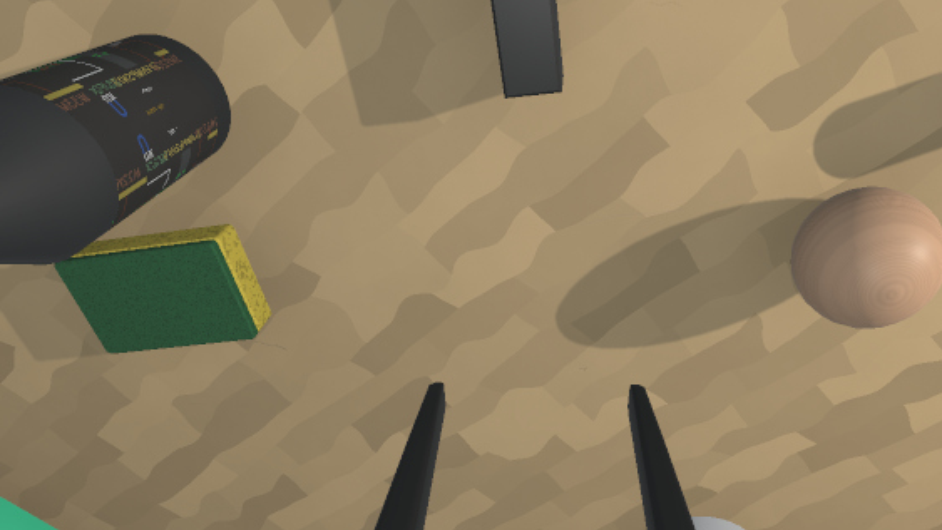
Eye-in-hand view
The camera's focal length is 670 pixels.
Q: Say whether the sponge at column 168, row 290 is less than 24 in from the pincer tips.
A) Yes
B) No
A: A
Q: how far from the ball at column 869, row 258 are the gripper tips right now
A) 8.3 in
B) 17.1 in
A: A
Q: You're trying to reach the bottle at column 101, row 141. Move left or right?
A) right
B) left
A: B
Q: Measure how far the block at column 524, row 5 is from the gripper's fingertips.
A) 1.9 in
B) 3.7 in
C) 7.5 in
D) 15.0 in
A: C
Q: What is the forward (approach-axis) distance from the jaw tips to the bottle at column 101, row 141?
A) 1.2 in
B) 0.6 in
C) 2.5 in
D) 5.1 in
A: D
Q: Is the surface at column 576, row 47 inside 3.5 in of the manipulator's finger tips?
A) No
B) Yes
A: A
